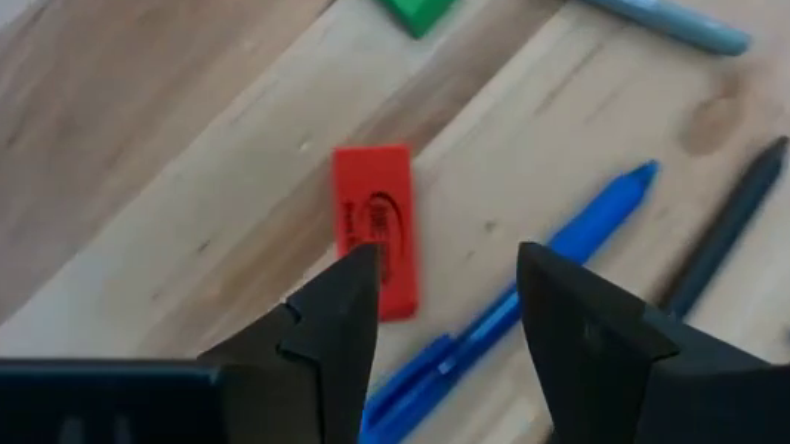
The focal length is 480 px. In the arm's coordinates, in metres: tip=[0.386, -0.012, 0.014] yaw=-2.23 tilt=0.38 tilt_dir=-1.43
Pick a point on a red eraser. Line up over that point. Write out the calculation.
Red eraser: at (375, 221)
Spot straight below the gripper: (422, 243)
Error right in the image: about -0.014 m
Error up in the image: about 0.008 m
Image right, in the arm's axes = (cos(yaw), sin(yaw)) = (cos(-2.23), sin(-2.23)) = (-0.612, -0.790)
Image up, in the arm's axes = (-sin(yaw), cos(yaw)) = (0.790, -0.612)
Move = error right * image right + error up * image up = -0.014 * (-0.612, -0.790) + 0.008 * (0.790, -0.612) = (0.015, 0.006) m
Target = tip + move = (0.386, -0.012) + (0.015, 0.006) = (0.401, -0.006) m
Distance to move = sqrt(0.015^2 + 0.006^2) = 0.016 m
Lined up before moving (within 0.02 m)? 0.016 < 0.02, so yes
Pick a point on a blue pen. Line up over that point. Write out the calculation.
Blue pen: at (414, 391)
Spot straight below the gripper: (422, 243)
Error right in the image: about -0.003 m
Error up in the image: about -0.042 m
Image right, in the arm's axes = (cos(yaw), sin(yaw)) = (cos(-2.23), sin(-2.23)) = (-0.612, -0.790)
Image up, in the arm's axes = (-sin(yaw), cos(yaw)) = (0.790, -0.612)
Move = error right * image right + error up * image up = -0.003 * (-0.612, -0.790) + (-0.042) * (0.790, -0.612) = (-0.031, 0.028) m
Target = tip + move = (0.386, -0.012) + (-0.031, 0.028) = (0.355, 0.016) m
Distance to move = sqrt((-0.031)^2 + 0.028^2) = 0.042 m
Lined up before moving (within 0.02 m)? 0.042 >= 0.02, so no
